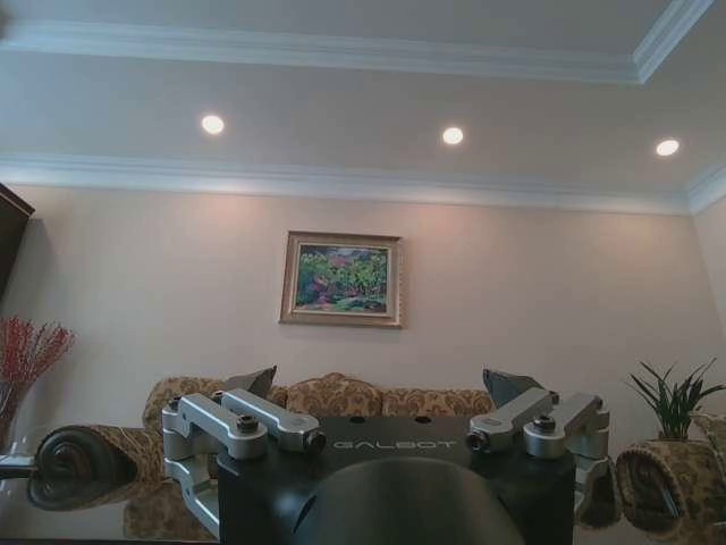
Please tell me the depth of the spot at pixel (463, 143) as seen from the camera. About 9.1 feet.
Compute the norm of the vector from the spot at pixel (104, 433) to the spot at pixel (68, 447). About 0.4 feet.
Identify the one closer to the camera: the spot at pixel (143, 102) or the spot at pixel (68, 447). The spot at pixel (68, 447).
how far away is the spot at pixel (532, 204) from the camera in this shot About 10.1 feet.
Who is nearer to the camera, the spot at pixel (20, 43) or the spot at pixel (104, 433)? The spot at pixel (104, 433).
